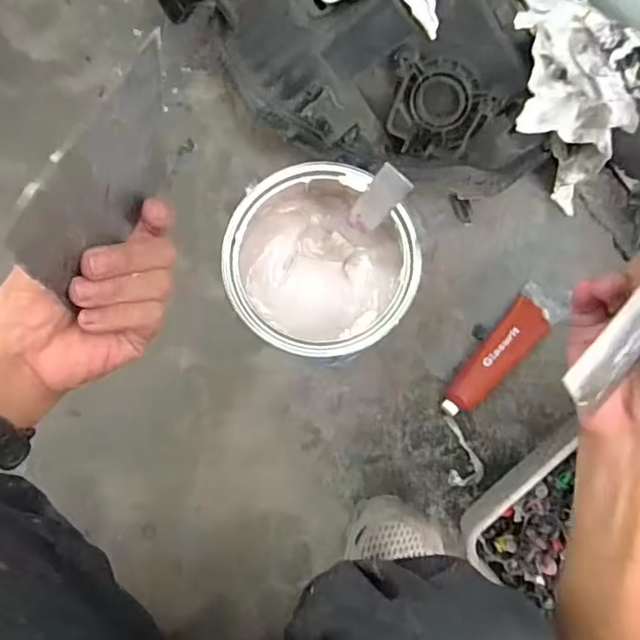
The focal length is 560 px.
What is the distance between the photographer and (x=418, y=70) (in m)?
0.563

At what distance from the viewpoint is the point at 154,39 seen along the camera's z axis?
10.97 inches

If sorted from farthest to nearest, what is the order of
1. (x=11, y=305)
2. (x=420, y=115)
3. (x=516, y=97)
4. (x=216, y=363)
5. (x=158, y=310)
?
(x=216, y=363)
(x=420, y=115)
(x=516, y=97)
(x=158, y=310)
(x=11, y=305)

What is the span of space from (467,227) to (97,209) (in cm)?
48.7

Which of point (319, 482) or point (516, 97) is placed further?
point (319, 482)

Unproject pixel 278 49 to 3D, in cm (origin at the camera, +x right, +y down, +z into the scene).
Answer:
(-4.5, -28.9, 59.2)

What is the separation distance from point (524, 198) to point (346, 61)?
0.269 metres

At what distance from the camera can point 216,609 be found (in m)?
0.608

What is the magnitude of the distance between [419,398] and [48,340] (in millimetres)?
449

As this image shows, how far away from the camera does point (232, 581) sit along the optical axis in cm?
61.6

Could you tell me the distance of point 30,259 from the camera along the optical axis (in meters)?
0.243

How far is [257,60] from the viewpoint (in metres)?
0.605

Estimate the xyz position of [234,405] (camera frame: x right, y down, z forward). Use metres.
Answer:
(-0.101, 0.100, 0.652)

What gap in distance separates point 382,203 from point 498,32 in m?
0.245

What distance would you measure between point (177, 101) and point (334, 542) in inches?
22.12

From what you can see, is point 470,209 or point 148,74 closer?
point 148,74

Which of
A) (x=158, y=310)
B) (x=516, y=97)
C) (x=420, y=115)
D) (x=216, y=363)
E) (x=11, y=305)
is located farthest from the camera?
(x=216, y=363)

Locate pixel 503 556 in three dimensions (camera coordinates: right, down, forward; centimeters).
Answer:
(17.9, 23.4, 57.1)

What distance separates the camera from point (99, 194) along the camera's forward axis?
28.5 centimetres

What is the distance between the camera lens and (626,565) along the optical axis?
32.1cm

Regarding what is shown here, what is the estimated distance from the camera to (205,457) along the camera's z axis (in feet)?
2.131

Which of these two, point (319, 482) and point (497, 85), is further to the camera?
point (319, 482)

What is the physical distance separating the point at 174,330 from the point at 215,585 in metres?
0.292
